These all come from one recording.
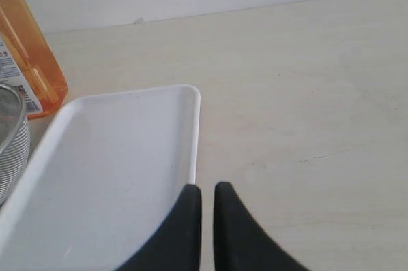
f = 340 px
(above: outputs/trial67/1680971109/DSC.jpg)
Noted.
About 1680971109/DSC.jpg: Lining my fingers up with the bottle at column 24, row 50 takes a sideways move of twenty-two centimetres to the left.
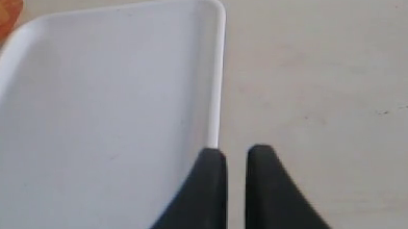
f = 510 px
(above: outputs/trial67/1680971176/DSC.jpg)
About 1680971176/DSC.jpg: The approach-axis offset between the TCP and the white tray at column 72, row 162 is twenty centimetres.
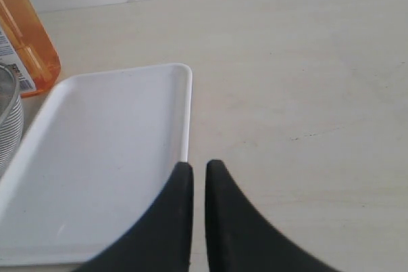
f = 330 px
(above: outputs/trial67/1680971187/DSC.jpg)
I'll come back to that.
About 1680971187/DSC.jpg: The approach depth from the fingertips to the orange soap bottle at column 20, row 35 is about thirty-three centimetres.
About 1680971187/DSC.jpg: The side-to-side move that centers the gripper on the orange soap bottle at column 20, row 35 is twenty-two centimetres to the left.
